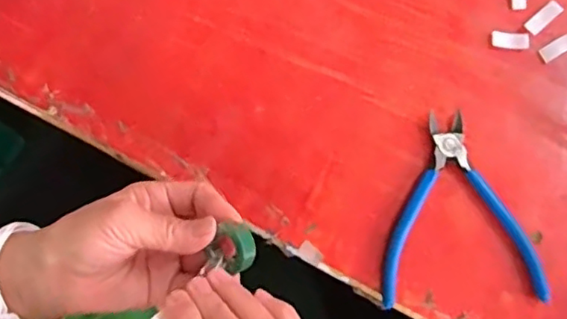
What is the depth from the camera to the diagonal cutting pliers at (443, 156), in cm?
44.6
